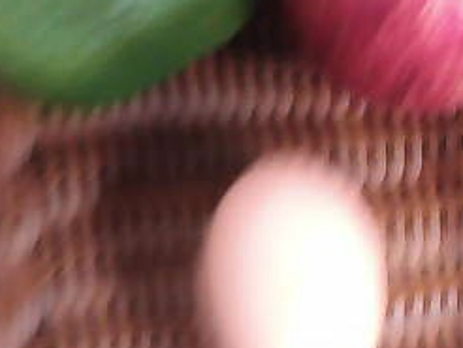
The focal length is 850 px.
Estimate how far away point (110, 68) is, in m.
0.194
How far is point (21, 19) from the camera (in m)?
0.183
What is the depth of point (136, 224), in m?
0.228
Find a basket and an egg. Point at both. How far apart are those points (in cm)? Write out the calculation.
Basket: at (4, 245), depth ≈ 21.0 cm
Egg: at (292, 271), depth ≈ 19.7 cm
Difference in the image plane ≈ 7.1 cm
Depth difference = 21.0 - 19.7 = 1.3 cm
Straight-line distance = sqrt(difference in the image plane^2 + depth difference^2) = sqrt(7.1^2 + 1.3^2) = 7.2 cm
